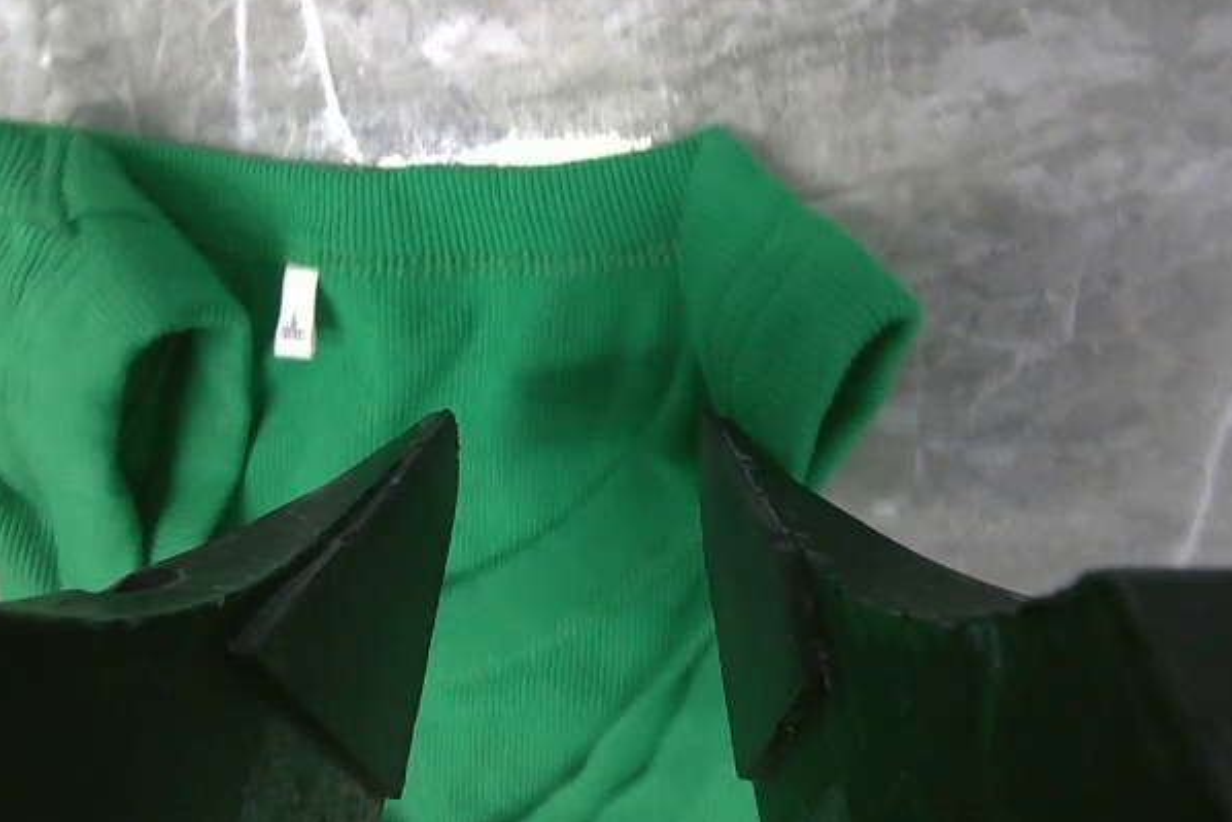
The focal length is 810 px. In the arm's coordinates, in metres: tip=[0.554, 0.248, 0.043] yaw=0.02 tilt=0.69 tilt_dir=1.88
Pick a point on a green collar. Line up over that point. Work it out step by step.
Green collar: at (528, 237)
Going straight down, the gripper lands at: (598, 405)
Error right in the picture ~ -0.014 m
Error up in the picture ~ 0.034 m
Picture right, in the arm's axes = (cos(yaw), sin(yaw)) = (cos(0.02), sin(0.02)) = (1.000, 0.020)
Picture up, in the arm's axes = (-sin(yaw), cos(yaw)) = (-0.020, 1.000)
Move = error right * picture right + error up * picture up = -0.014 * (1.000, 0.020) + 0.034 * (-0.020, 1.000) = (-0.015, 0.034) m
New position = tip + move = (0.554, 0.248) + (-0.015, 0.034) = (0.539, 0.282) m
Distance to move = sqrt((-0.015)**2 + 0.034**2) = 0.037 m
Lined up to begin with (within 0.02 m)? 0.037 >= 0.02, so no
